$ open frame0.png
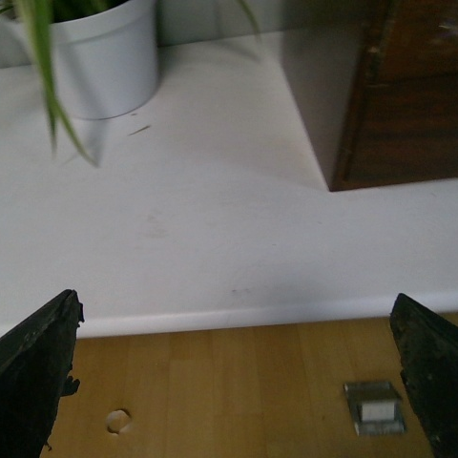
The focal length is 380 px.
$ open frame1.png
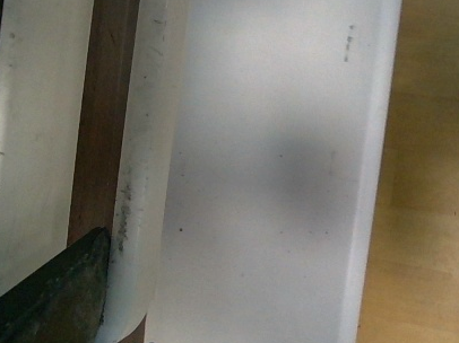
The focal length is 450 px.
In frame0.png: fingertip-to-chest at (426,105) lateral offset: 166mm right
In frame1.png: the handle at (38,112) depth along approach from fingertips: 14mm
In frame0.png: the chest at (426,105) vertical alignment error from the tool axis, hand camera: 8mm up
